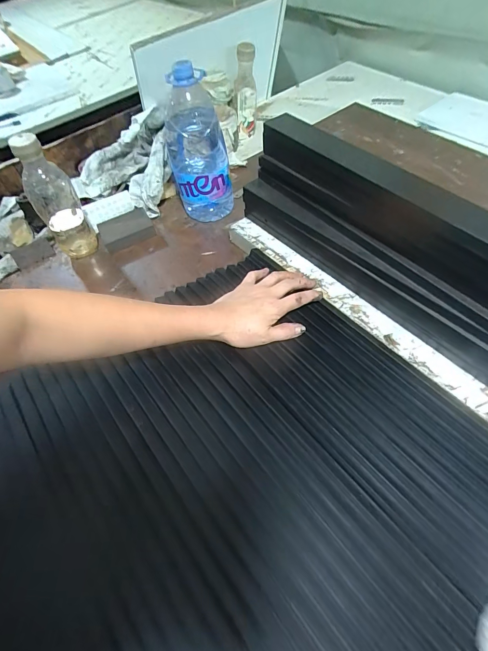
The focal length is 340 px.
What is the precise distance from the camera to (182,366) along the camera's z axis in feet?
1.464

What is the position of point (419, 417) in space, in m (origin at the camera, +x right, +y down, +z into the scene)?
(0.200, 0.105, 0.384)

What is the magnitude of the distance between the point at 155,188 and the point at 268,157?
0.271 metres

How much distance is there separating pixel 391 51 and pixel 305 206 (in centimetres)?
76.4

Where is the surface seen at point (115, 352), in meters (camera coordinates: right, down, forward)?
(-0.146, 0.031, 0.386)

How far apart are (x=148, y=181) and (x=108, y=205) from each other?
9.1 centimetres

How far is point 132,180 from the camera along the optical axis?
68.6cm

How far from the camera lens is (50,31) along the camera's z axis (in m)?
1.567

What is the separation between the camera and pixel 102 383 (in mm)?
436

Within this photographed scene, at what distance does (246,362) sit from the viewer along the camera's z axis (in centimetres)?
44.6

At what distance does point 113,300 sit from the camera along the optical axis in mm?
384

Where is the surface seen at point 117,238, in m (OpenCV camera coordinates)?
(-0.245, -0.168, 0.654)

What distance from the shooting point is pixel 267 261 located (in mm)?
547

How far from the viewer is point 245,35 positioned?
65.2 centimetres

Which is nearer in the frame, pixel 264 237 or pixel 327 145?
pixel 327 145

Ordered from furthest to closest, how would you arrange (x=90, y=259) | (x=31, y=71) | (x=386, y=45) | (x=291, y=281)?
1. (x=31, y=71)
2. (x=386, y=45)
3. (x=90, y=259)
4. (x=291, y=281)

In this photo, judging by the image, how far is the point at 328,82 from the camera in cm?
90.9

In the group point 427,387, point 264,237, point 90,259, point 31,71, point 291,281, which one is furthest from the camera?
point 31,71

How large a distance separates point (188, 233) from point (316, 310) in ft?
1.055

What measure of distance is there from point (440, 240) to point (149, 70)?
666 mm

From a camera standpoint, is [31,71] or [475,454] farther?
[31,71]

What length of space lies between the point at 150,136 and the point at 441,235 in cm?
60.1

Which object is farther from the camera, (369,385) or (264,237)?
(264,237)
